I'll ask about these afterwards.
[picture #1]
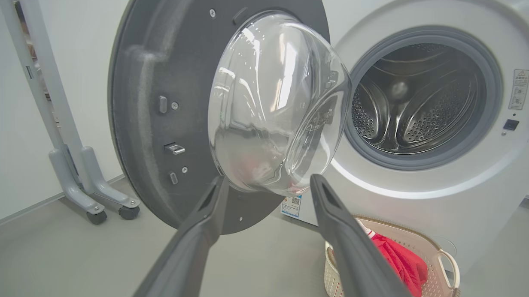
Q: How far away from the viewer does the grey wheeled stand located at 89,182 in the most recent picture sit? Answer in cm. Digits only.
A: 66.6
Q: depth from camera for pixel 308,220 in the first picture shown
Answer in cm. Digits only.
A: 66.9
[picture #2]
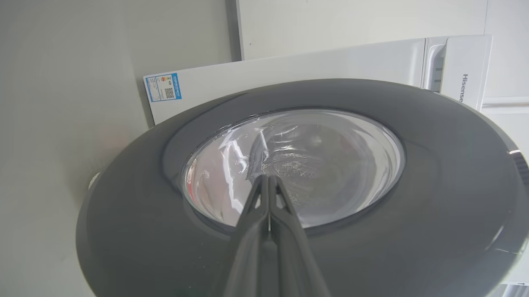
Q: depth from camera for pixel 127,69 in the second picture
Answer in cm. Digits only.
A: 54.5
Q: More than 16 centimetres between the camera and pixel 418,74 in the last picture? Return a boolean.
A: true
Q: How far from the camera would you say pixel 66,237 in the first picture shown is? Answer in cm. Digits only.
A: 53.5
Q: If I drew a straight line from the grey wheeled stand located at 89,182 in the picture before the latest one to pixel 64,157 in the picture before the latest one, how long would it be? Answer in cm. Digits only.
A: 10.9
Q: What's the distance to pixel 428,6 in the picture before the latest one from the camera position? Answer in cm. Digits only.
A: 34.1
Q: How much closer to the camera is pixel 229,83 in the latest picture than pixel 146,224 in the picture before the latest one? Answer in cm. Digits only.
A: 12.8
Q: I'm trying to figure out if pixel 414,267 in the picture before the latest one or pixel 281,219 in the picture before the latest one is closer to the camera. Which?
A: pixel 414,267 in the picture before the latest one
